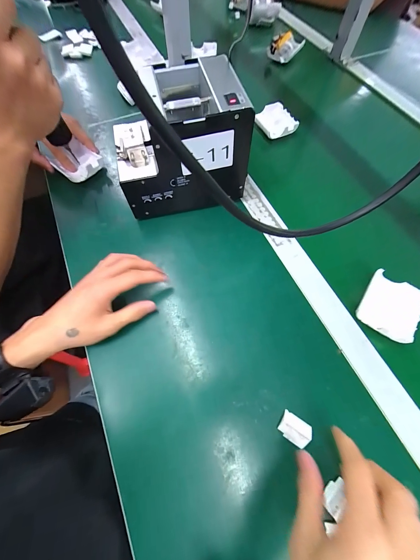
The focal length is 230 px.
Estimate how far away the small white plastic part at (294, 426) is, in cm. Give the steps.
Edge pixels: (281, 419), (311, 441)
Actual size: about 4.2 cm
Size in pixels = sqrt((311 - 281)^2 + (441 - 419)^2) = 37 px
Distance = focal length * actual size / size in pixels = 230 * 4.2 / 37 = 26.1 cm
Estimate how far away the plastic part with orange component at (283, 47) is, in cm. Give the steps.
Edge pixels: (291, 31), (272, 60)
Actual size: about 8.8 cm
Size in pixels = sqrt((291 - 272)^2 + (60 - 31)^2) = 35 px
Distance = focal length * actual size / size in pixels = 230 * 8.8 / 35 = 57.8 cm
